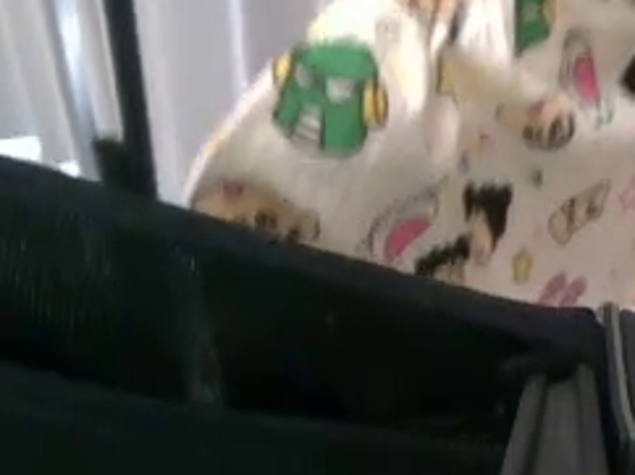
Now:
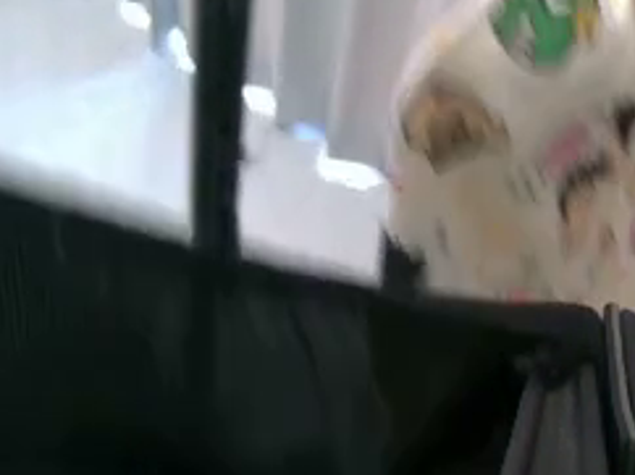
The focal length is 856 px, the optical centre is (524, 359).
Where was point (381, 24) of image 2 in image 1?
hidden
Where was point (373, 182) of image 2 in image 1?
hidden
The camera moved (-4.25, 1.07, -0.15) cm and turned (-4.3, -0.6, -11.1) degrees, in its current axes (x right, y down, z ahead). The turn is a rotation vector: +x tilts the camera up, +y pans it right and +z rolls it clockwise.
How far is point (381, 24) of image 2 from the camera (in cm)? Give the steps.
Match in image 1: hidden, so can't triangulate
Depth by eye ≈ 149.7 cm
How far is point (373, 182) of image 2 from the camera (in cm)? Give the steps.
Match in image 1: hidden, so can't triangulate
Depth by eye ≈ 169.1 cm
